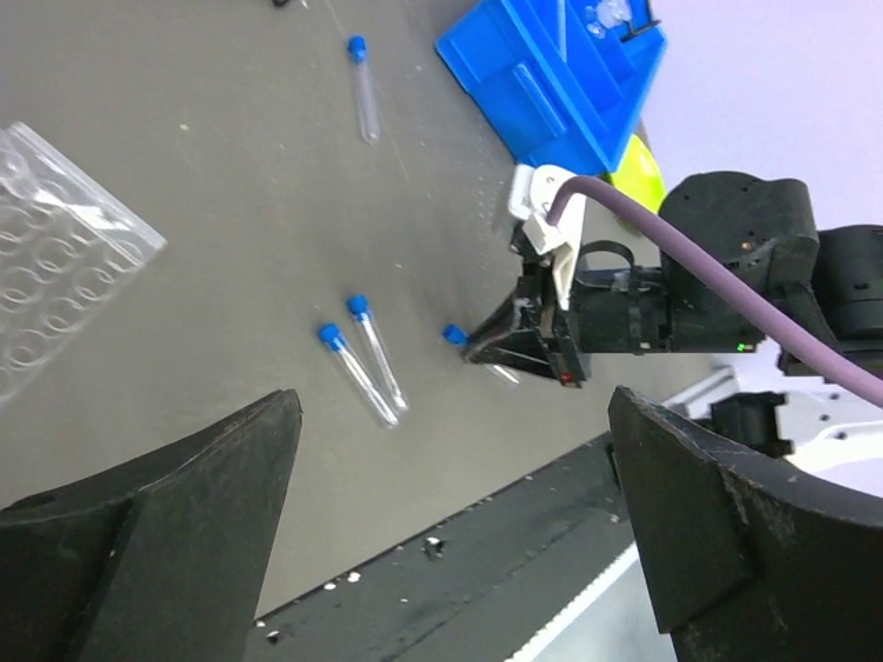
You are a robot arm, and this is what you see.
**Question:** distance left right from fingers to the small vial seen at (x=366, y=102)? A rough figure will do.
**Answer:** Left: 7 cm

**Question:** I want to know the distance between the gripper fingertips and the blue bin seen at (x=569, y=113). A rough figure will do.
**Answer:** Approximately 41 cm

**Question:** Would the hand remain short of the blue-capped test tube seen at (x=329, y=334) following a 6.3 cm forward move along its axis? (Y/N)
**Answer:** Y

**Question:** Exercise: find the lateral displacement from the fingertips to the blue-capped test tube seen at (x=329, y=334). A rough figure will do.
**Answer:** Left: 8 cm

